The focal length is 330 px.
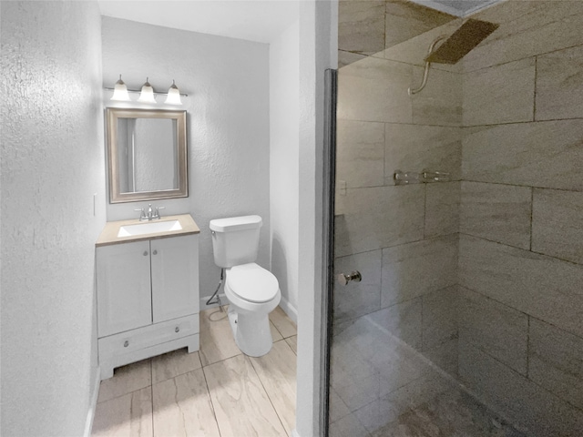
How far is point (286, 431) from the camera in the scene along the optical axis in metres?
1.63

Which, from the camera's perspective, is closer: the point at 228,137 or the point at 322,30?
the point at 322,30

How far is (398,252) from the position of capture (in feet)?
4.97

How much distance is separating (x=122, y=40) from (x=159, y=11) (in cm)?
36

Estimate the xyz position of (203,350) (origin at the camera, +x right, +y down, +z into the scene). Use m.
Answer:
(-0.61, 0.92, 2.27)

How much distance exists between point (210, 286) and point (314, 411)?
168 cm

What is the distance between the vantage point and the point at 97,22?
2.10 metres

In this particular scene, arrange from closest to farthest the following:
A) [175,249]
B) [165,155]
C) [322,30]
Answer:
1. [322,30]
2. [175,249]
3. [165,155]

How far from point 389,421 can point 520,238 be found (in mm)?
973

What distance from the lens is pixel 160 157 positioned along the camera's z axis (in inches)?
102

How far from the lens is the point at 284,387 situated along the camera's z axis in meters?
1.93

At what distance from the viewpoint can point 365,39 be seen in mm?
1323

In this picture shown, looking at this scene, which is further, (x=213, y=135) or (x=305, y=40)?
(x=213, y=135)

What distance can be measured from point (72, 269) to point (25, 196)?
560mm

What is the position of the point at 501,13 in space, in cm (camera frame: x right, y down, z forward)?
(83, -81, 129)

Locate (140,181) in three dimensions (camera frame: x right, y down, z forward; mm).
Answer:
(-1174, -287, 2543)

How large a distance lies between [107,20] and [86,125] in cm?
115

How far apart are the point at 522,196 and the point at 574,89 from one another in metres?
0.41

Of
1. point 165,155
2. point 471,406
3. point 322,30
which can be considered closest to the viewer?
point 322,30

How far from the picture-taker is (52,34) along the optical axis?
3.34 ft

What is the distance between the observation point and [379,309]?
151cm

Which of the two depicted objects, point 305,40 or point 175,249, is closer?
point 305,40

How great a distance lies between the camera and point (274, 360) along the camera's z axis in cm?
218
